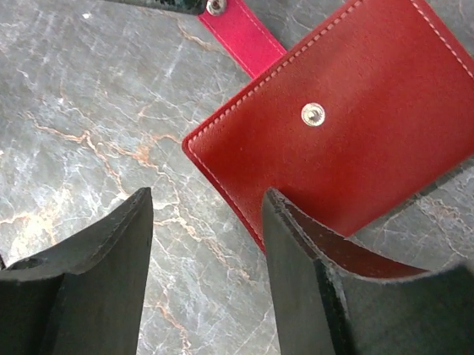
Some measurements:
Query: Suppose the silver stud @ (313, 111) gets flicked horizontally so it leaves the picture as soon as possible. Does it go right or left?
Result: right
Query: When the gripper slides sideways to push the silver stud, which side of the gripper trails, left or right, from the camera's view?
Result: left
